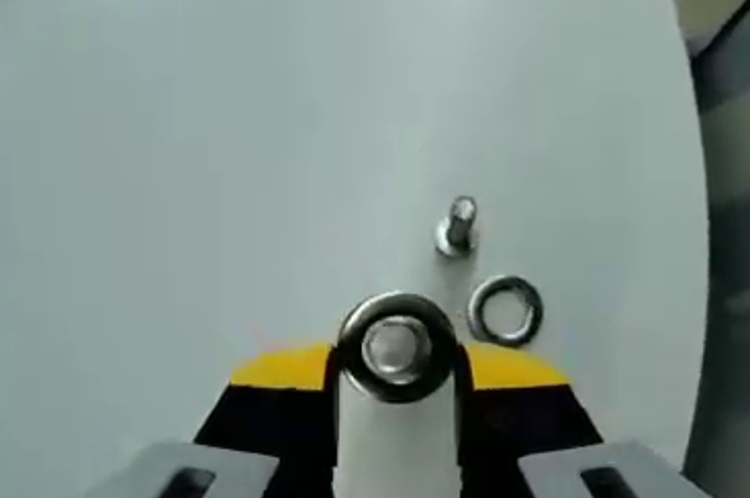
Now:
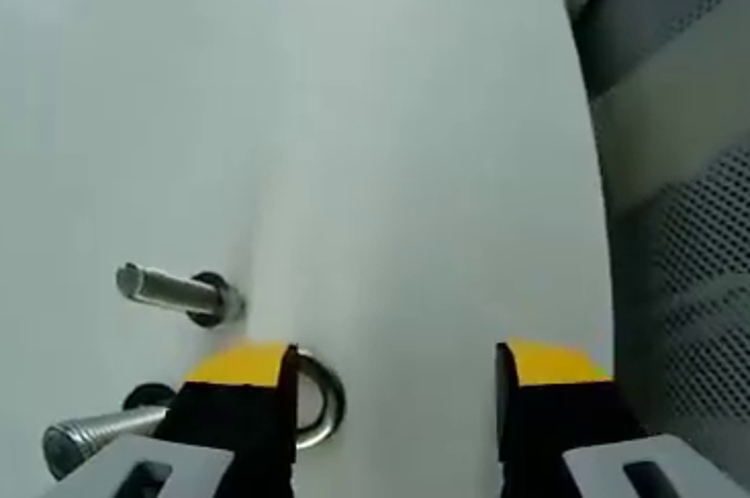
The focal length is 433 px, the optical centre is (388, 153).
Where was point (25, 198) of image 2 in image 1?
[233, 148]
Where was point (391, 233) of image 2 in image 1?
[571, 195]
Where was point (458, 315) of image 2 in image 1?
[612, 255]
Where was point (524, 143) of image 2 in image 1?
[654, 142]
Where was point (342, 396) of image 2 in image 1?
[534, 310]
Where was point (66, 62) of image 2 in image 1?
[268, 32]
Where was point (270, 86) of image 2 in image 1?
[479, 79]
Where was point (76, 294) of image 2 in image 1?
[298, 232]
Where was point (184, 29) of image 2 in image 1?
[395, 22]
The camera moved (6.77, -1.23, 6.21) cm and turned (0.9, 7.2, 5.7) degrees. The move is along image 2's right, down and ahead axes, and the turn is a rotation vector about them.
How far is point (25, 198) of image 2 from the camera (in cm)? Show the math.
Match in image 1: (233, 148)
Lens distortion: too large to triangulate
Depth ≈ 16.2 cm
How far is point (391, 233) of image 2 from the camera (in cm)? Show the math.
Match in image 1: (571, 195)
Lens distortion: too large to triangulate
Depth ≈ 15.5 cm
